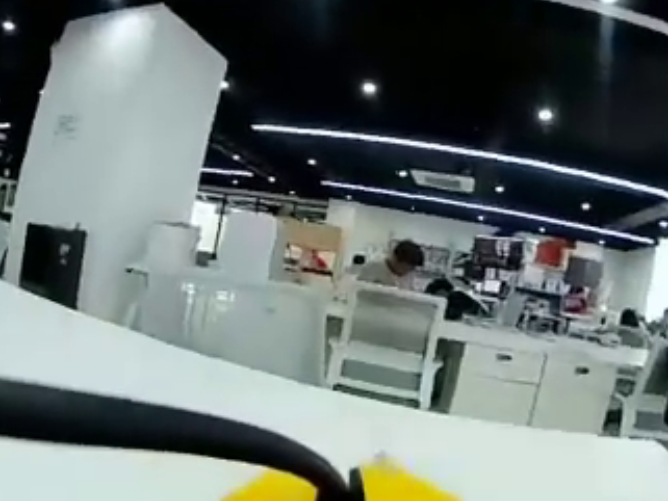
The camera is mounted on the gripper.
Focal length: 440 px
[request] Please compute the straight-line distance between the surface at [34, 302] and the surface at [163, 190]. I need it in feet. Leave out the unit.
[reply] 7.2
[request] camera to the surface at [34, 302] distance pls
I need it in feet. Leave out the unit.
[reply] 3.0
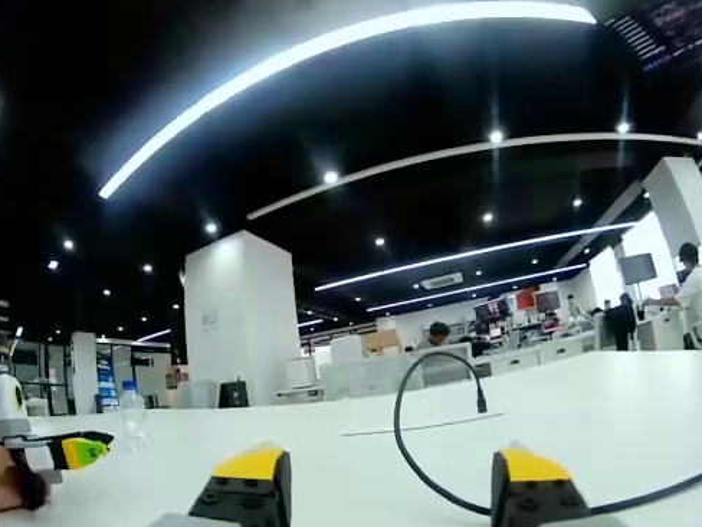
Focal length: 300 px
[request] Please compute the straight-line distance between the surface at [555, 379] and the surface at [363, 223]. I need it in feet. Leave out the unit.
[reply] 12.8
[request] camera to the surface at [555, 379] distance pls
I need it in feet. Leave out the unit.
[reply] 1.9
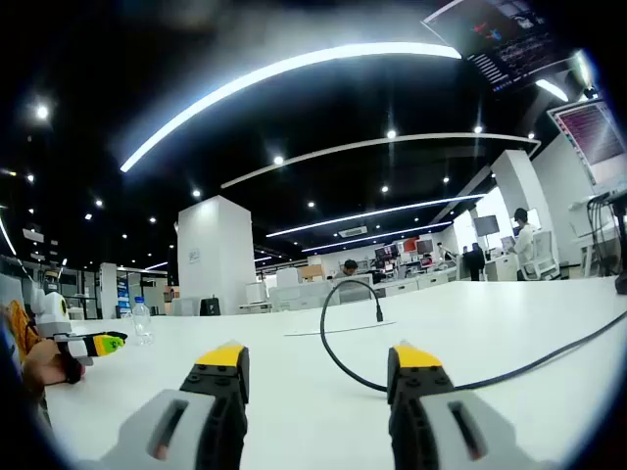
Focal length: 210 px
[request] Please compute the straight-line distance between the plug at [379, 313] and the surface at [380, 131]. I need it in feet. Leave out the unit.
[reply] 9.9
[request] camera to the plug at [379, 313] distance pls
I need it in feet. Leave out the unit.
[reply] 1.7
